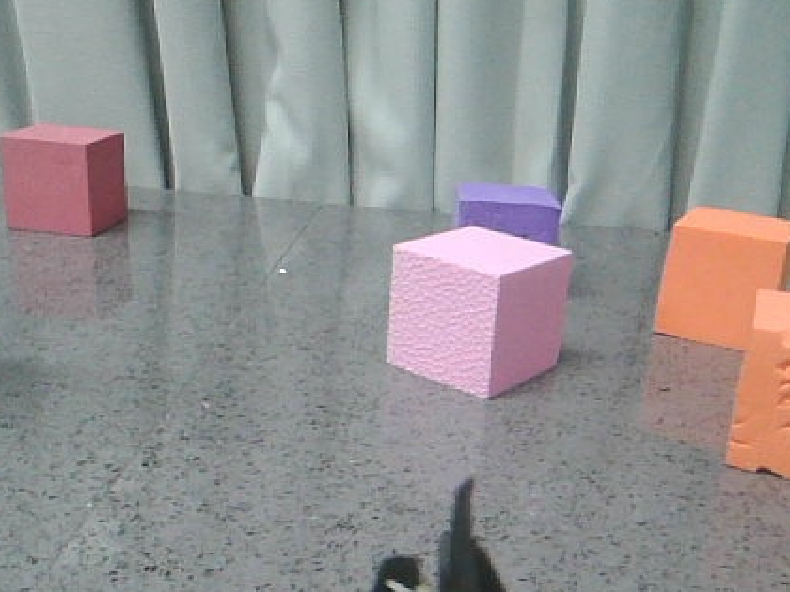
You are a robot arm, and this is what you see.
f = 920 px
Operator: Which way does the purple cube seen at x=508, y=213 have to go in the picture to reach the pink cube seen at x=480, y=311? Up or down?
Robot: down
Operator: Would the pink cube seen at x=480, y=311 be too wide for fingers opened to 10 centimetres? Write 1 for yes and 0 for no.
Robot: 0
